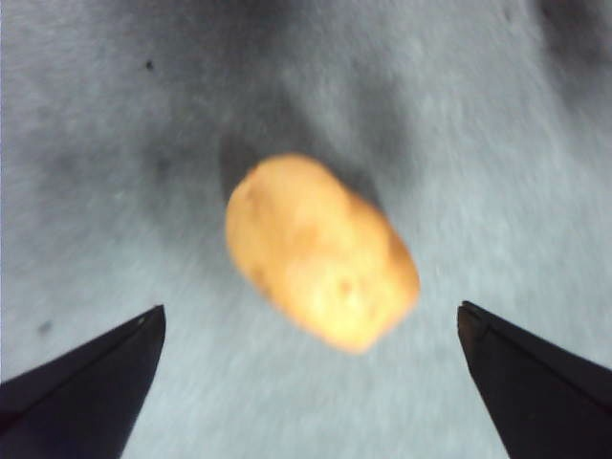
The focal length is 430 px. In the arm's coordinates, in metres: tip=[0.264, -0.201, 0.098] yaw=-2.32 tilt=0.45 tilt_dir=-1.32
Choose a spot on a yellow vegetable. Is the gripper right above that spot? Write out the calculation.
Yellow vegetable: pixel (326, 257)
Going straight down, the gripper lands at: (288, 300)
Error right in the picture: about 0.015 m
Error up in the picture: about 0.016 m
Picture right, in the arm's axes = (cos(yaw), sin(yaw)) = (cos(-2.32), sin(-2.32)) = (-0.681, -0.732)
Picture up, in the arm's axes = (-sin(yaw), cos(yaw)) = (0.732, -0.681)
Move = error right * picture right + error up * picture up = 0.015 * (-0.681, -0.732) + 0.016 * (0.732, -0.681) = (0.001, -0.022) m
Goal = tip + move = (0.264, -0.201) + (0.001, -0.022) = (0.265, -0.223) m
Length of the move = sqrt(0.001^2 + (-0.022)^2) = 0.022 m
Lined up (within 0.02 m)? 0.022 >= 0.02, so no
